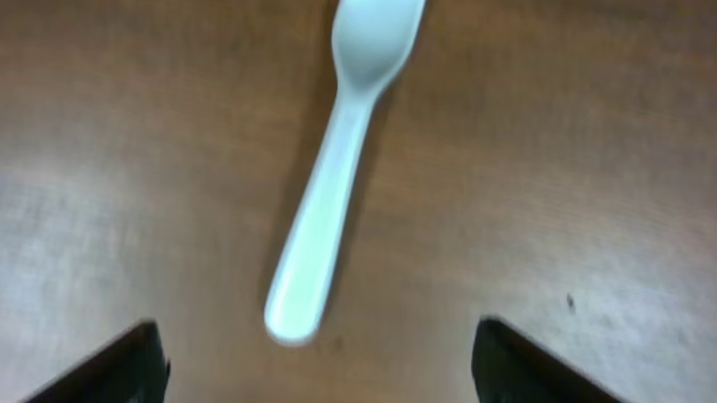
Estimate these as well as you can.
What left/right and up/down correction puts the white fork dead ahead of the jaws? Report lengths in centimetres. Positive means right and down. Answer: (1.9, -6.2)
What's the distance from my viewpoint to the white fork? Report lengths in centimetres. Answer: 13.6
